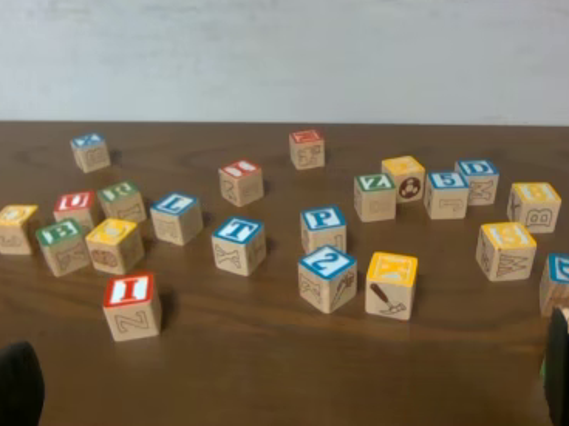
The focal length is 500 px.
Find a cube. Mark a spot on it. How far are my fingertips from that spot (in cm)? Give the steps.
Where the fingertips would meet: at (289, 388), depth ~ 9.5 cm
Cube: at (328, 267), depth ~ 33.4 cm
Forward = object depth - fingertip depth = 33.4 - 9.5 = 23.9 cm
Right of the fingertips ~ 2.6 cm
Down from the fingertips ~ 0.7 cm
Total distance = sqrt(forward**2 + right**2 + down**2) = sqrt(23.9**2 + 2.6**2 + 0.7**2) = 24.1 cm
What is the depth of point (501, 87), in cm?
58.0
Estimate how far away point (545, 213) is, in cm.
40.3
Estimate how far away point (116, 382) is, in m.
0.301
